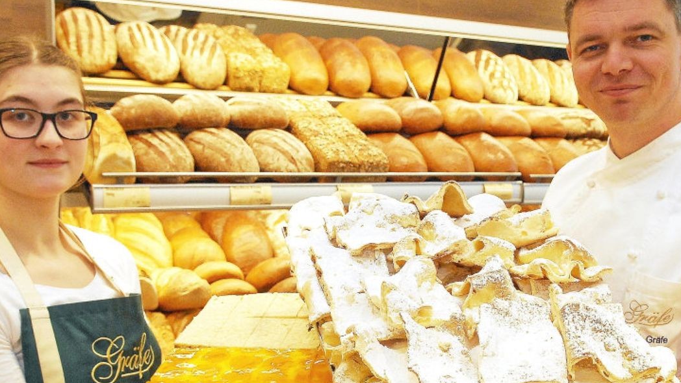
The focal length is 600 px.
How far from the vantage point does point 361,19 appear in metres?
2.64

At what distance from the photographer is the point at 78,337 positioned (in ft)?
4.17

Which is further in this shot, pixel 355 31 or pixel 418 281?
pixel 355 31

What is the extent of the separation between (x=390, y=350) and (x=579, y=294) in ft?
0.91

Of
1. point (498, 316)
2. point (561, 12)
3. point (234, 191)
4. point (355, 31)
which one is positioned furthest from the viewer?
point (561, 12)

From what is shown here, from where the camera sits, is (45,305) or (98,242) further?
(98,242)

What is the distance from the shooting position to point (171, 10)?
8.74 ft

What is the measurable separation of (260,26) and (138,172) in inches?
46.1

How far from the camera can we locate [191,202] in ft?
6.97

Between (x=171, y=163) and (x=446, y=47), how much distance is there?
161 cm

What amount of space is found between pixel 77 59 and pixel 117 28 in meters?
0.30

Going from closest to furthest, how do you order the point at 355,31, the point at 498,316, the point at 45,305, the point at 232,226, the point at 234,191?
the point at 498,316
the point at 45,305
the point at 234,191
the point at 232,226
the point at 355,31

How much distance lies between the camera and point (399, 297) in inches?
31.6

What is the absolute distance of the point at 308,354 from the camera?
1306 mm

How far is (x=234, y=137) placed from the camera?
235 centimetres

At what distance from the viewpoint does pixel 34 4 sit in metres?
2.74

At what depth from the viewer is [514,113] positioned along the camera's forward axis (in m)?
3.01

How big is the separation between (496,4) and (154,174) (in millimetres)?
2698

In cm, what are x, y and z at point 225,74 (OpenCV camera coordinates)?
(-50, -51, 262)

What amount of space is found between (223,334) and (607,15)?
1.17m

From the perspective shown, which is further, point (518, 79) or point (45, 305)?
point (518, 79)

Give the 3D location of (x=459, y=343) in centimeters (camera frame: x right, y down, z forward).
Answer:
(16, 20, 78)

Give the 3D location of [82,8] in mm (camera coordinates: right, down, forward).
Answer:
(-1028, -730, 2420)
